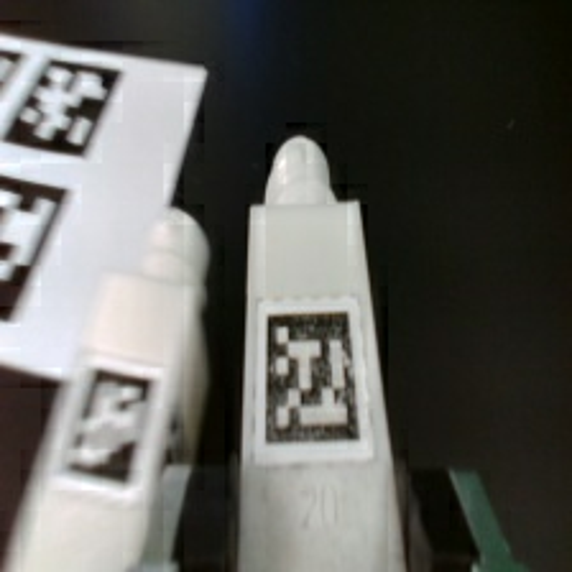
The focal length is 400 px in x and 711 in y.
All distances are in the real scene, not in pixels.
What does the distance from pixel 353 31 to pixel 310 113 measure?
0.06 metres

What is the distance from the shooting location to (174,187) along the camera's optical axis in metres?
0.19

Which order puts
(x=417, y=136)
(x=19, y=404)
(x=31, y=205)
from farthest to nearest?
(x=417, y=136)
(x=31, y=205)
(x=19, y=404)

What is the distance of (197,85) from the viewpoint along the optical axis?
0.22m

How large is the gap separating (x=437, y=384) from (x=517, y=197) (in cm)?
7.8

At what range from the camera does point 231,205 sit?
0.599ft

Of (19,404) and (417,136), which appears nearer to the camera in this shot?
(19,404)

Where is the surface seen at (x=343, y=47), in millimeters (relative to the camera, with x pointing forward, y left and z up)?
(240, -32, 79)

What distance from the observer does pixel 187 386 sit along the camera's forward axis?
0.403 feet

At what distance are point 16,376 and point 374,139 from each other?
0.16m

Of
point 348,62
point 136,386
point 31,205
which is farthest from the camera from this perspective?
point 348,62

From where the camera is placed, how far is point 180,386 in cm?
11.7

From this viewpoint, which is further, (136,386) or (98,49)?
(98,49)

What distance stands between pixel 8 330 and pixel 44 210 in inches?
1.49

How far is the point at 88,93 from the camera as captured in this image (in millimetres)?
214

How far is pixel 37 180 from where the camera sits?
18.6cm

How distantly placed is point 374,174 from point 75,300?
133 mm

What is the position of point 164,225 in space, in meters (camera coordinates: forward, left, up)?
(0.141, 0.044, 0.011)

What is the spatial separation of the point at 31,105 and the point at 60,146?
0.03m

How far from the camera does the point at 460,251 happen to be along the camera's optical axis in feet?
0.57

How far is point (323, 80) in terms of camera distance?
8.87 inches

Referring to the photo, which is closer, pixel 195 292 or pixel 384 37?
pixel 195 292

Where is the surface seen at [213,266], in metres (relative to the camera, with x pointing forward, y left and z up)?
(0.168, 0.032, 0.003)
